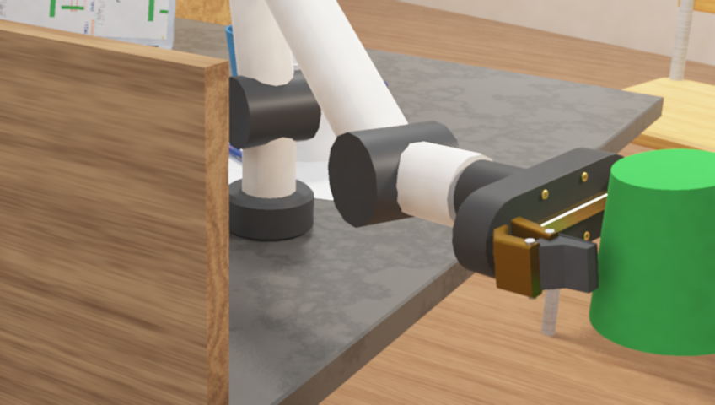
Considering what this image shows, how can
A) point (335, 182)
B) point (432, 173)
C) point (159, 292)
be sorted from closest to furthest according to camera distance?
point (159, 292) → point (432, 173) → point (335, 182)

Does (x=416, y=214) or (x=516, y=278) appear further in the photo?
(x=416, y=214)

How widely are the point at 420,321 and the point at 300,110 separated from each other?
1318mm

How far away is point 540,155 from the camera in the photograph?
1176mm

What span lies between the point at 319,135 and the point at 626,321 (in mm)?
619

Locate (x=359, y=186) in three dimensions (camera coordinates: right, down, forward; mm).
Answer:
(1, -10, 672)

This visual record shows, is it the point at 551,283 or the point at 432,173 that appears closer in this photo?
the point at 551,283

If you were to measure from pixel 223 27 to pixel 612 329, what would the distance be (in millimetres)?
1314

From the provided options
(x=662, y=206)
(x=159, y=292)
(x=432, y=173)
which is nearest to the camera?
(x=662, y=206)

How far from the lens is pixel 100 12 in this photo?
1.556 meters

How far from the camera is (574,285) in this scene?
1.738 ft

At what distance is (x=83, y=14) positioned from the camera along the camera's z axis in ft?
5.104

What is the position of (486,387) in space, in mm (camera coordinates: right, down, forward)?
(232, 332, 1924)

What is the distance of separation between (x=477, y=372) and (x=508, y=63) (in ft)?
8.475

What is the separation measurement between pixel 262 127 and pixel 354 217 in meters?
0.222

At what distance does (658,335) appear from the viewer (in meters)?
0.518

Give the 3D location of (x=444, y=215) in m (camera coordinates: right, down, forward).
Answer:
(0.052, 0.008, 0.638)

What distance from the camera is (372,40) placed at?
184.15 inches

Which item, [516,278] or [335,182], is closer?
[516,278]

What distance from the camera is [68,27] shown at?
1554 mm

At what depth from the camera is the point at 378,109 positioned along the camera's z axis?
2.301ft

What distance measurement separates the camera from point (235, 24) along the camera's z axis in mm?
889

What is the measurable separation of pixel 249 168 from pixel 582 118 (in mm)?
559
